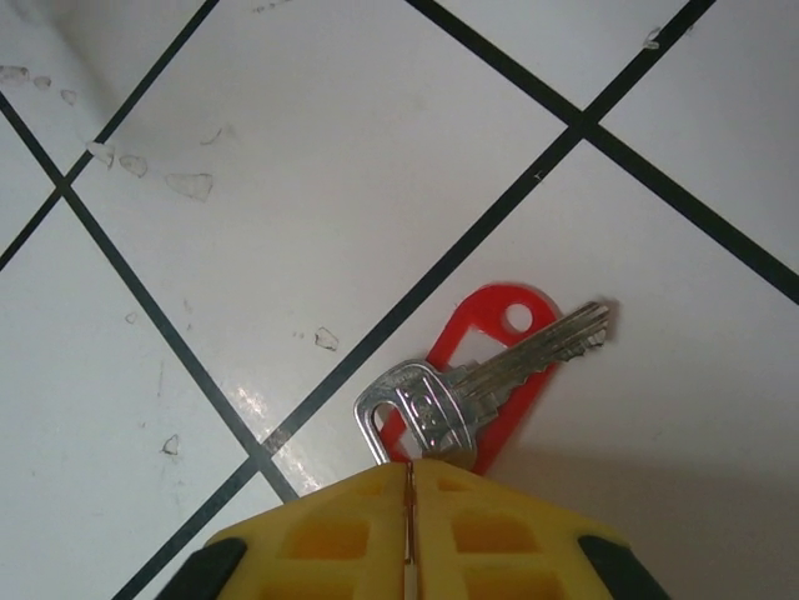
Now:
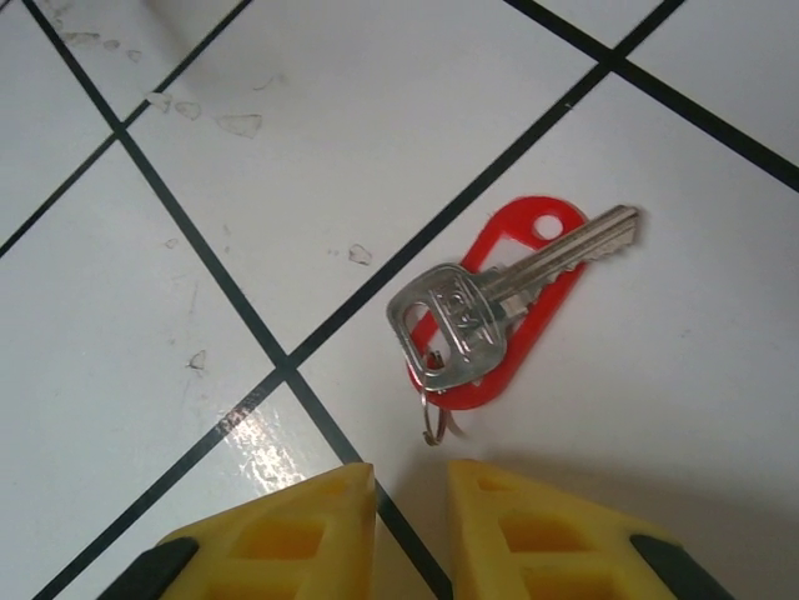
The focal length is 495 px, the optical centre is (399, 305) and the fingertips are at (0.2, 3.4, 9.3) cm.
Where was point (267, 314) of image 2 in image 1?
[236, 399]
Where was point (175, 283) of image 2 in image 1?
[139, 361]
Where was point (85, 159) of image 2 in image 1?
[31, 218]
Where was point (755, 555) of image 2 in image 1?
out of view
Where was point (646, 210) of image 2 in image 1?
[620, 303]
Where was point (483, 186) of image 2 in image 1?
[451, 267]
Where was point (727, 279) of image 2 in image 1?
[701, 380]
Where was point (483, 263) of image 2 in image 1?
[452, 357]
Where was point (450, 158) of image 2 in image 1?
[414, 233]
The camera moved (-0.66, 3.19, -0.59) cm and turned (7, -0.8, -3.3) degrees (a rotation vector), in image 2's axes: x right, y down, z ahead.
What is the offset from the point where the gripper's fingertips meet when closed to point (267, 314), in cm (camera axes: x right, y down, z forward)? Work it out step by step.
Same point in image 1: (236, 399)
Lens distortion: small
Corrected for the turn = (236, 399) rotated by (-7, 0.8, 3.3) degrees = (232, 453)
Disparity in y = 453 − 314 = 139 px
Pixels from centre = 453 − 305 = 148 px
Depth = (focal length × move down − pixels from centre × move ahead) ÷ disparity = (495 × 3.19 − 148 × (-0.59)) ÷ 139 = (1579.05 − (-87.32)) ÷ 139 = 1666.37 ÷ 139 = 12.0 cm
Right of the camera = (x − centre x) × depth ÷ focal length = (267 − 399) × 12.0 ÷ 495 = -3.2 cm
Down from the camera = (y − centre y) × depth ÷ focal length = (314 − 305) × 12.0 ÷ 495 = 0.2 cm
From the fingertips = (right, down, depth) − fingertips = (-3.2, 0.2, 12.0) − (0.2, 3.4, 9.3) = (-3.4, -3.2, 2.7) cm
Between the fingers? no
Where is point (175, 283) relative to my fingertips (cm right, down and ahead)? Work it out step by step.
Same point in image 1: (139, 361)
Lens distortion: small
Corrected for the turn = (139, 361) rotated by (-7, 0.8, 3.3) degrees = (138, 408)
Disparity in y = 408 − 283 = 125 px
Pixels from centre = 408 − 305 = 103 px
Depth = (focal length × move down − pixels from centre × move ahead) ÷ disparity = (495 × 3.19 − 103 × (-0.59)) ÷ 125 = (1579.05 − (-60.77)) ÷ 125 = 1639.82 ÷ 125 = 13.1 cm
Right of the camera = (x − centre x) × depth ÷ focal length = (175 − 399) × 13.1 ÷ 495 = -5.9 cm
Down from the camera = (y − centre y) × depth ÷ focal length = (283 − 305) × 13.1 ÷ 495 = -0.6 cm
From the fingertips = (right, down, depth) − fingertips = (-5.9, -0.6, 13.1) − (0.2, 3.4, 9.3) = (-6.1, -4.0, 3.8) cm
Between the fingers? no
